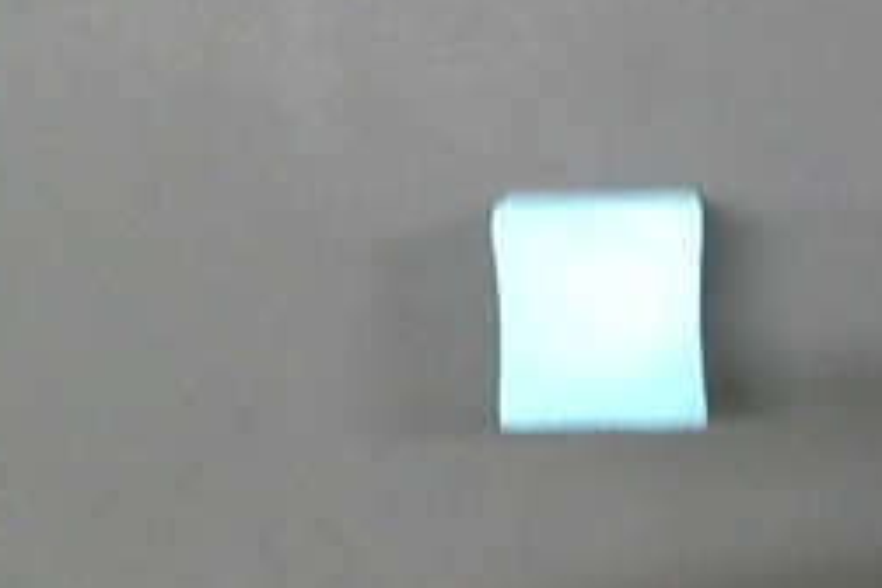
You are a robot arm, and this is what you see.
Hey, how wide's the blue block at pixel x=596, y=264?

0.054 m

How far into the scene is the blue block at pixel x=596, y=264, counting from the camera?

0.373 m

